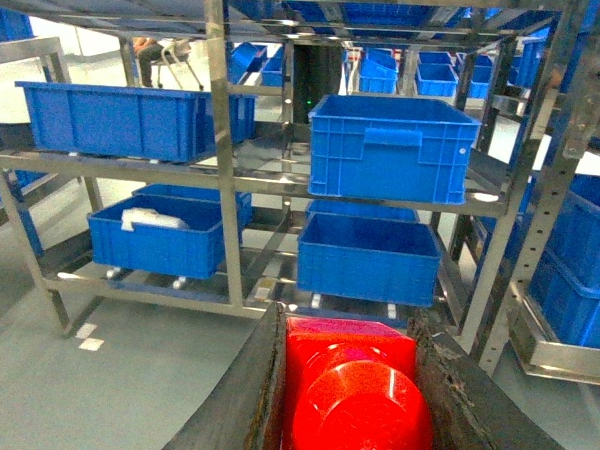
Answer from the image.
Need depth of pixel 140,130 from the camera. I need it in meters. 1.034
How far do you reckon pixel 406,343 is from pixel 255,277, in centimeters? 135.0
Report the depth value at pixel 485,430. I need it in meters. 0.063
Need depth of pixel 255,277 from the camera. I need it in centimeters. 141.4
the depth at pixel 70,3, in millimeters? 987
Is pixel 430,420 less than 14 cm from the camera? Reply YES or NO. YES.
